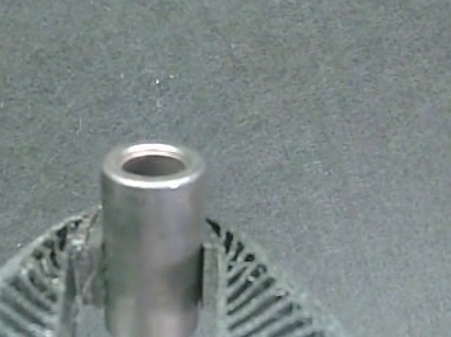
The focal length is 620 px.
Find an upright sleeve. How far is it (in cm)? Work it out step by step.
Pixel: (155, 211)
Edges: (103, 246), (202, 246)
Size in the image = 202 - 103 = 99 px
Real size ≈ 1.9 cm
Distance from the camera = focal length × real size / size in the image = 620 × 1.9 / 99 = 11.9 cm
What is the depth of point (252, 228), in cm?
23.0
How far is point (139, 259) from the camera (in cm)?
11.7
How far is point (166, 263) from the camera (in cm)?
11.8
